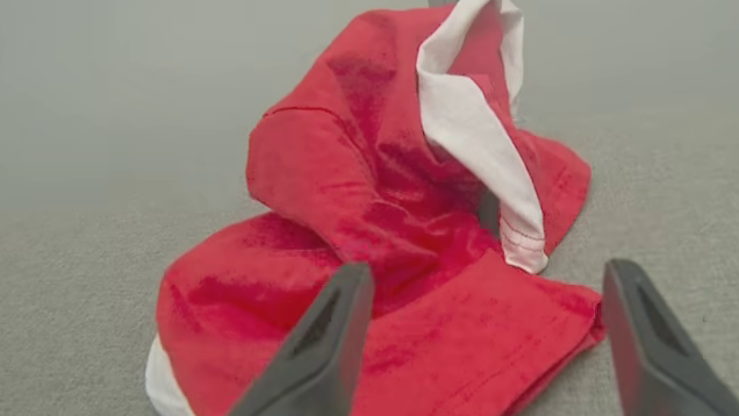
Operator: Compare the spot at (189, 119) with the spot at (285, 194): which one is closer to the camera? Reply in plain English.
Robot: Of the spot at (285, 194) and the spot at (189, 119), the one nearer the lens is the spot at (285, 194).
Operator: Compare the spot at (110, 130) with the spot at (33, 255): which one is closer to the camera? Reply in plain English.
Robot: Of the spot at (33, 255) and the spot at (110, 130), the one nearer the lens is the spot at (33, 255).
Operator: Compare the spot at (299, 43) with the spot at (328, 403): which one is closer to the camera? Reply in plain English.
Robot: Of the spot at (328, 403) and the spot at (299, 43), the one nearer the lens is the spot at (328, 403).
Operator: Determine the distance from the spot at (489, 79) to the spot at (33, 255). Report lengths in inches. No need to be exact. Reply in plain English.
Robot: Between the spot at (489, 79) and the spot at (33, 255), the distance is 12 inches.
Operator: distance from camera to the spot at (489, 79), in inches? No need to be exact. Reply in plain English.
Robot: The spot at (489, 79) sits 11 inches from the camera.
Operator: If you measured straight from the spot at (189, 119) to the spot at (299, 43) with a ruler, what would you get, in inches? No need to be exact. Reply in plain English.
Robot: Taking depth into account, the spot at (189, 119) and the spot at (299, 43) are 7 inches apart.
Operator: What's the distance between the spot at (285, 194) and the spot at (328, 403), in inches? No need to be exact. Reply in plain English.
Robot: distance from the spot at (285, 194) to the spot at (328, 403) is roughly 7 inches
